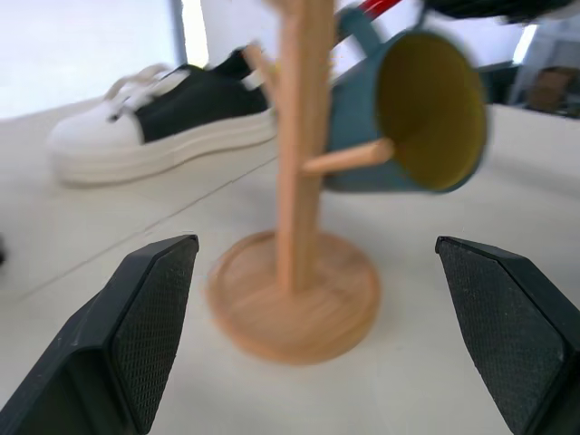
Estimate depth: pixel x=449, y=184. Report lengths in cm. 17.6 cm
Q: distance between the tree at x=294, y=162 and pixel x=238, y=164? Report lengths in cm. 24.9 cm
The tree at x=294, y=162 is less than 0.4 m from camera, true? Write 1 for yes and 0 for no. 1
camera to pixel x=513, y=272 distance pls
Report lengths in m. 0.072 m
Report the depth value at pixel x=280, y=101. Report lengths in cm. 18.2 cm
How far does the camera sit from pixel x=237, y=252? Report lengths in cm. 28.4 cm
